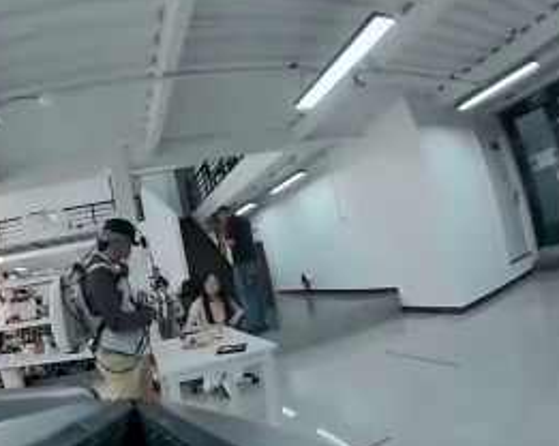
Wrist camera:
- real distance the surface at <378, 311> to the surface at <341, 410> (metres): 2.72
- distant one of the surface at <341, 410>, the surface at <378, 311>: surface at <378, 311>
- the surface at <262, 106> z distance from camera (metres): 3.75
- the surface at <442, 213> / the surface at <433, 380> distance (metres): 2.39
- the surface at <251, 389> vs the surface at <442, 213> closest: surface at <251, 389>
